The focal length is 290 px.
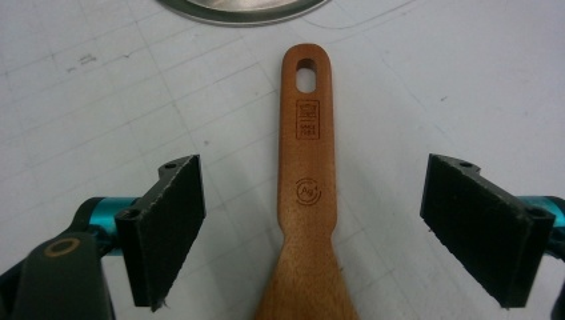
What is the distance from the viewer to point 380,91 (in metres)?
0.146

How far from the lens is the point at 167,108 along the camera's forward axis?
14.3 cm

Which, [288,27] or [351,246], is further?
[288,27]

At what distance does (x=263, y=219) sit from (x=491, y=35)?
15.8cm

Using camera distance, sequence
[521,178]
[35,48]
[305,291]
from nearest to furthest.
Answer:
[305,291] < [521,178] < [35,48]

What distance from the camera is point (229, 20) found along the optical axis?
0.518ft

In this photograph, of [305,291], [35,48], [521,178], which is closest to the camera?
[305,291]

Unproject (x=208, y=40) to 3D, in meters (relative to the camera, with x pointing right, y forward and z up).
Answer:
(-0.040, 0.157, 0.065)

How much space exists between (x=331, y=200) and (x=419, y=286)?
0.049m

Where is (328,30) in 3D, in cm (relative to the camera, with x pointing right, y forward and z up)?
(2.5, 15.9, 7.1)

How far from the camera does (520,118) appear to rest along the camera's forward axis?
5.56 inches

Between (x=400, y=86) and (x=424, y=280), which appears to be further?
(x=400, y=86)

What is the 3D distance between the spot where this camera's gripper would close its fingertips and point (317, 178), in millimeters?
12

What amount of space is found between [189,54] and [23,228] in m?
0.111

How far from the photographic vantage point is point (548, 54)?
0.504ft

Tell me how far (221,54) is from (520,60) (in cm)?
15.8

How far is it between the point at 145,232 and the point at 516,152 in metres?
0.158

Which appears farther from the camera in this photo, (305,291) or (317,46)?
(317,46)

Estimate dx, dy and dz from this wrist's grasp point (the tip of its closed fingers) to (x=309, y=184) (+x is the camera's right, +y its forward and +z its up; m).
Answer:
(0.003, 0.009, -0.004)

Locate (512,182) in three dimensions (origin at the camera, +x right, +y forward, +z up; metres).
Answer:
(0.104, 0.130, -0.010)

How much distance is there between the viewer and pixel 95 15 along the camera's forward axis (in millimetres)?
163

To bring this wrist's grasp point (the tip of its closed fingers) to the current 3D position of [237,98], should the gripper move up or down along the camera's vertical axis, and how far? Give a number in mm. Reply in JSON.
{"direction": "up", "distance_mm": 37}

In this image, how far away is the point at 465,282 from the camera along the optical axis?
0.117 metres

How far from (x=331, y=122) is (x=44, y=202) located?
0.133 metres

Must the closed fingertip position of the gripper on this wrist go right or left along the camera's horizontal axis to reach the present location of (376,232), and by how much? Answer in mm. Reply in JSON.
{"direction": "right", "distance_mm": 31}

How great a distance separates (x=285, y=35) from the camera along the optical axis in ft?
0.518

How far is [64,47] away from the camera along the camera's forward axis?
6.15 inches
